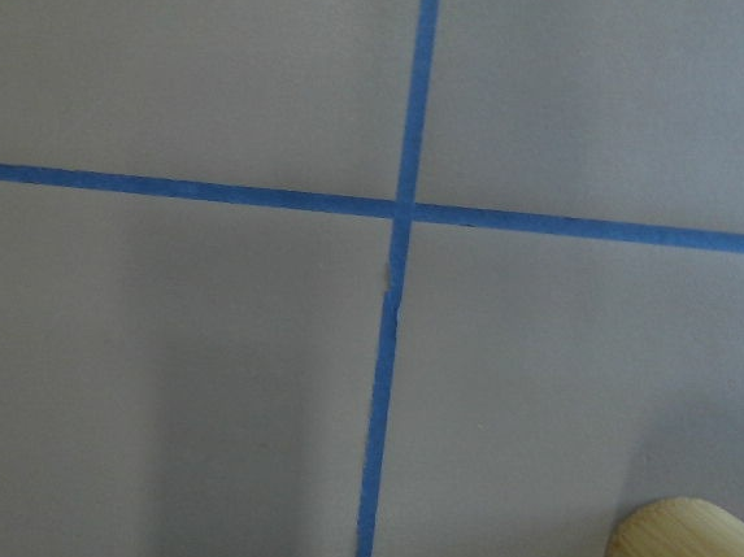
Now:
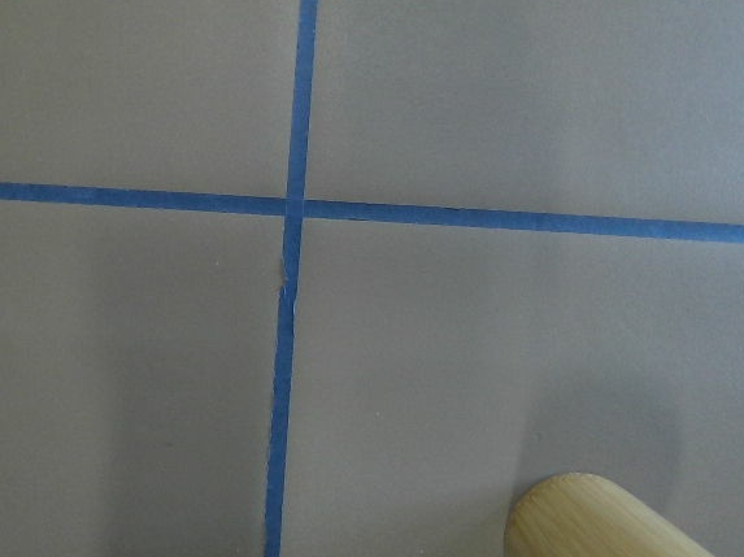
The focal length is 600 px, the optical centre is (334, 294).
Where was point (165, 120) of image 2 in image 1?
[274, 114]
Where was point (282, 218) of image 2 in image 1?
[390, 221]
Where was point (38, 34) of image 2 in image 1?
[146, 20]
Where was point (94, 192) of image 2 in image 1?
[198, 187]
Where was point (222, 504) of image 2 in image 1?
[315, 509]
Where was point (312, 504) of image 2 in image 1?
[407, 514]
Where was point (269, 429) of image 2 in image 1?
[366, 436]
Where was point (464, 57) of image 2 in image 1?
[591, 59]
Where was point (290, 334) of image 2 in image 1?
[392, 340]
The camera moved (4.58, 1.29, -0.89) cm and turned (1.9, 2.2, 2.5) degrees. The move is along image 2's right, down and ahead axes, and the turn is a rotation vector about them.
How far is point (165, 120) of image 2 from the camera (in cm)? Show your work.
Match in image 1: (274, 114)
Lens distortion: small
Without the rotation = (274, 114) rotated by (-1.9, -2.2, -2.5) degrees = (244, 138)
Shift in x = 244 − 165 = 79 px
Pixels from centre = 244 − 334 = -90 px
Depth = (focal length × move right − pixels from centre × move ahead) / shift = (600 × 4.58 − (-90) × (-0.89)) / 79 = (2748 − 80.1) / 79 = 2667.9 / 79 = 33.8 cm
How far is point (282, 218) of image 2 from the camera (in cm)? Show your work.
Match in image 1: (390, 221)
Lens distortion: small
Without the rotation = (390, 221) rotated by (-1.9, -2.2, -2.5) degrees = (364, 239)
Shift in x = 364 − 282 = 82 px
Pixels from centre = 364 − 334 = 30 px
Depth = (focal length × move right − pixels from centre × move ahead) / shift = (600 × 4.58 − 30 × (-0.89)) / 82 = (2748 − (-26.7)) / 82 = 2774.7 / 82 = 33.8 cm
